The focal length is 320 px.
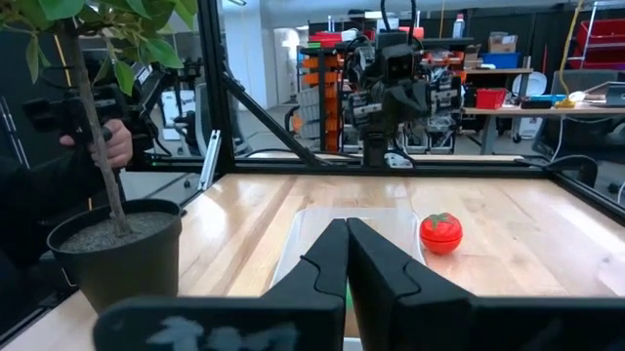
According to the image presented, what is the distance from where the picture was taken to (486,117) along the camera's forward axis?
221.0 centimetres

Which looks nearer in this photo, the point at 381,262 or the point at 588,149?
the point at 381,262

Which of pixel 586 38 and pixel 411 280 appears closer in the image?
pixel 411 280

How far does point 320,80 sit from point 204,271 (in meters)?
2.100

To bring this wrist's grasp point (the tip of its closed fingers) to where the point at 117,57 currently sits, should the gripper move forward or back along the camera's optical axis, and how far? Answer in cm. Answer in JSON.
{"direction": "forward", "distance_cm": 15.3}

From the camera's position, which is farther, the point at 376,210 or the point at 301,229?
the point at 376,210

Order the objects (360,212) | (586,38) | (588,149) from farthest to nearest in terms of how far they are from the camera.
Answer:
(586,38)
(588,149)
(360,212)

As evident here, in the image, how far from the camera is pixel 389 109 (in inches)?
19.70

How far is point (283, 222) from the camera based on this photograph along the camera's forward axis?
50.6cm

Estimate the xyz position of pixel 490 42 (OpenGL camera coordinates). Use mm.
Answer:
(1778, 1357, -3163)

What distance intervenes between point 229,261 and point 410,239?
0.821 feet

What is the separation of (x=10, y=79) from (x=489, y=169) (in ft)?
6.482

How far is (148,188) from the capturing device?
692 mm

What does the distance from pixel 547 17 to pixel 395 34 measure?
3.660m

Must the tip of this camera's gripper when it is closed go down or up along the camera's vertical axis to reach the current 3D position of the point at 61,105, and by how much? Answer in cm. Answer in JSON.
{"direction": "up", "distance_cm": 10.7}

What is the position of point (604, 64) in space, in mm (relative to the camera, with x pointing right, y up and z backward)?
(2772, 1072, -3001)

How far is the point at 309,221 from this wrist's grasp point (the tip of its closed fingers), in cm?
40.0

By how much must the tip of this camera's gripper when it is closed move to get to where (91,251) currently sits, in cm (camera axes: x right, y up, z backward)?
(-20.4, -4.6, -16.2)

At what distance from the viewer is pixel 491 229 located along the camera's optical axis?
1.504ft

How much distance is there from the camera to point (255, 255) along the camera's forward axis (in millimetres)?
426

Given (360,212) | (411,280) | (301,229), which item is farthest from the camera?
(360,212)

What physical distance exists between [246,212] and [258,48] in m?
4.868

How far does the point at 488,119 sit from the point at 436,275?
2518 mm

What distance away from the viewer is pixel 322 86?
232.5 cm

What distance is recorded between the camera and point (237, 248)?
1.463ft

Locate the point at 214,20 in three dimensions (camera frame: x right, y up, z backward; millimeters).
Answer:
(-204, 317, -638)

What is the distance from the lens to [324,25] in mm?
3675
